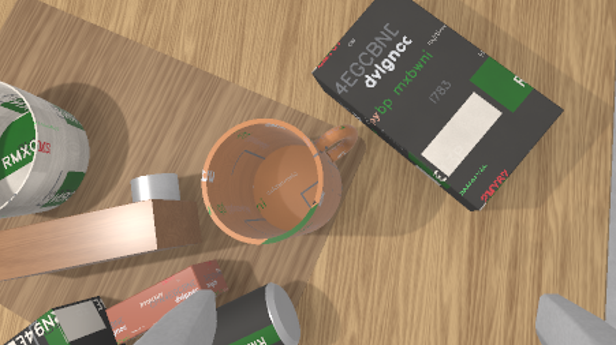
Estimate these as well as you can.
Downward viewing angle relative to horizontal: 77 degrees
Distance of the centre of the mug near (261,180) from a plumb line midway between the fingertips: 0.098 m
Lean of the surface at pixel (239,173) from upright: 1 degree
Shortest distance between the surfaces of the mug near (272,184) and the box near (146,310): 0.053 m
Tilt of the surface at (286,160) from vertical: 90 degrees
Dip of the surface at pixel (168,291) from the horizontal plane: 0 degrees
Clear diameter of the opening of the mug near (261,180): 0.077 m
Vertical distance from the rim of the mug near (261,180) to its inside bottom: 0.096 m
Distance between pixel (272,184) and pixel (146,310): 0.137 m
